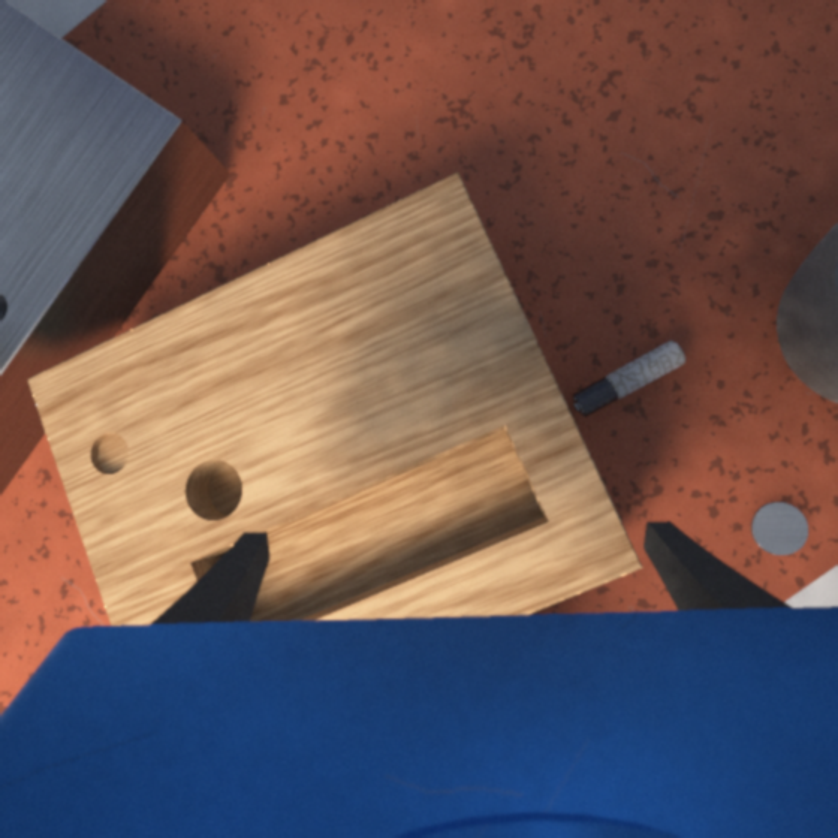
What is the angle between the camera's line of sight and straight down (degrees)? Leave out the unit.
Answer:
9
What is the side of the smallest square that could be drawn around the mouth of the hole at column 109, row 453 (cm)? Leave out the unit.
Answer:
1.5
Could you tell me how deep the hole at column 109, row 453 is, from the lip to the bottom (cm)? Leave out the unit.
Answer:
0.4
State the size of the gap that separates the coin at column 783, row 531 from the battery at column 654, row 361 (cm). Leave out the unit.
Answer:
6.2
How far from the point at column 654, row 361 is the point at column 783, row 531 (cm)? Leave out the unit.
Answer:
8.1
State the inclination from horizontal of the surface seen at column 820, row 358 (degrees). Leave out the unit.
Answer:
83
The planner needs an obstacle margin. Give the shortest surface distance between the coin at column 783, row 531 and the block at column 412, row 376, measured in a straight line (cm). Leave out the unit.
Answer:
5.2
